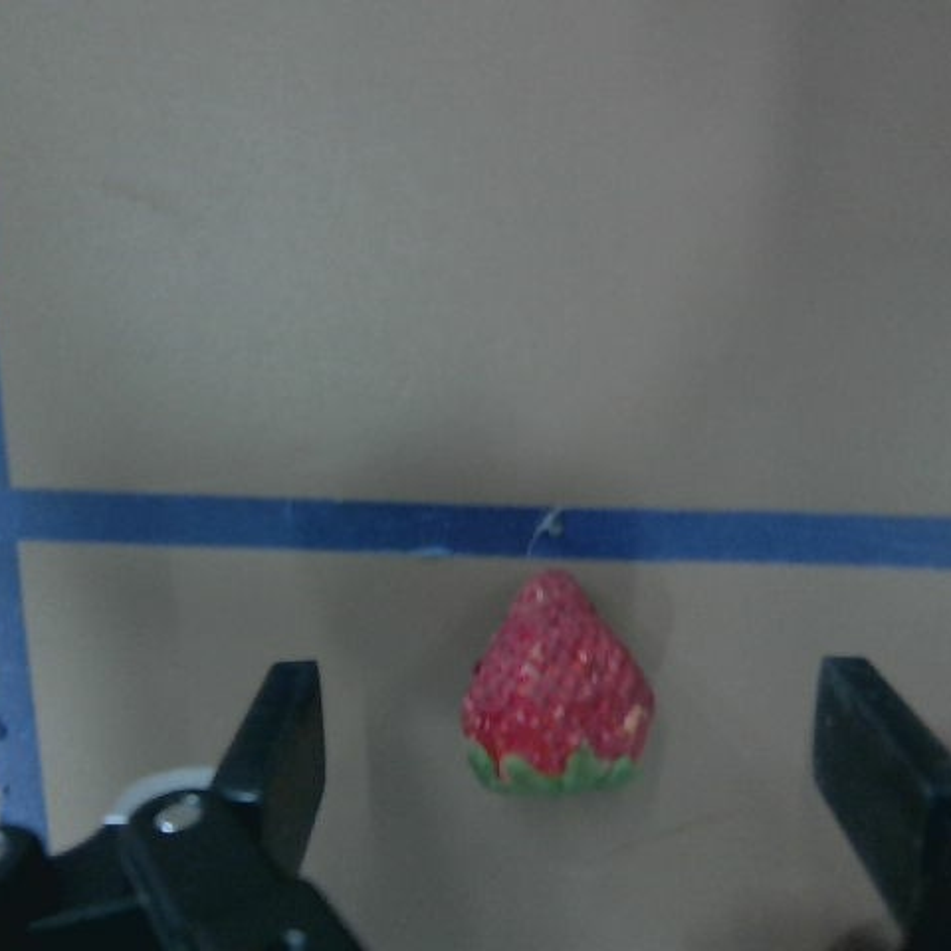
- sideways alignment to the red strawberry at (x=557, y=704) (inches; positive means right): -0.1
